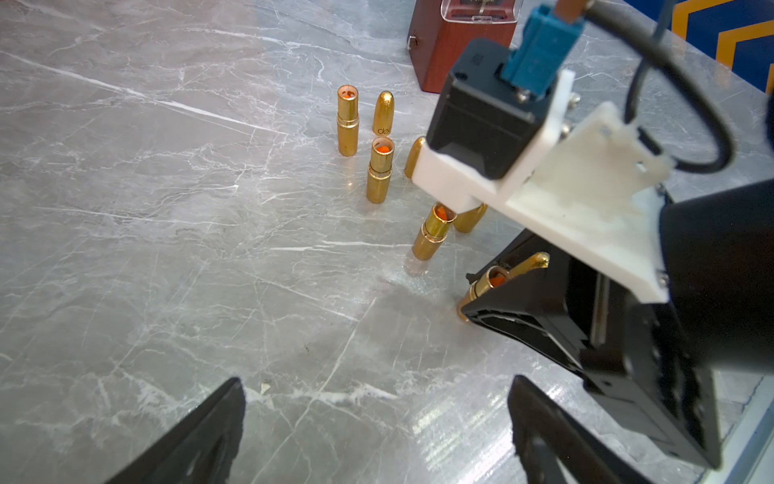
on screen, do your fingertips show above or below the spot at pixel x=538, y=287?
below
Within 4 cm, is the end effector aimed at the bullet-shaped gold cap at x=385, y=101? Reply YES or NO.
NO
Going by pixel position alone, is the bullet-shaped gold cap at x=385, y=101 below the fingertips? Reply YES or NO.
NO
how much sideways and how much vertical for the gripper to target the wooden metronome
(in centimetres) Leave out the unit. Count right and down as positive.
(6.6, -14.2)
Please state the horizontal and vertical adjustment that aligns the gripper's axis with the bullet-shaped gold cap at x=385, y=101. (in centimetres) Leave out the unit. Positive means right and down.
(0.6, -7.9)
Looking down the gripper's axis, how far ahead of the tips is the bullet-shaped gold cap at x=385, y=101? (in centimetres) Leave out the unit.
21.0
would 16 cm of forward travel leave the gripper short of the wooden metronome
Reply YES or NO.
YES
